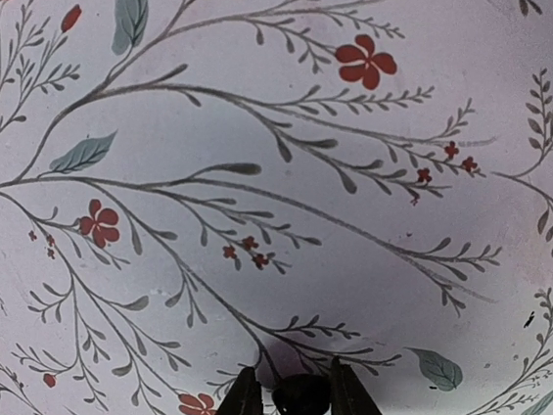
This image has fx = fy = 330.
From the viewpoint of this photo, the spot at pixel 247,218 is 3.4 in away.
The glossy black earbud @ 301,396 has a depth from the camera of 3.6 in.
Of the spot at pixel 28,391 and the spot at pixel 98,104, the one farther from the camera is the spot at pixel 28,391.
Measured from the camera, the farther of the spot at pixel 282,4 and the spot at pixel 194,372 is the spot at pixel 194,372.
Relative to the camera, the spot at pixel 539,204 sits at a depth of 2.9 in.
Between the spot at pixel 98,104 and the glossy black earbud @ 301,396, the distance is 4.2 in.
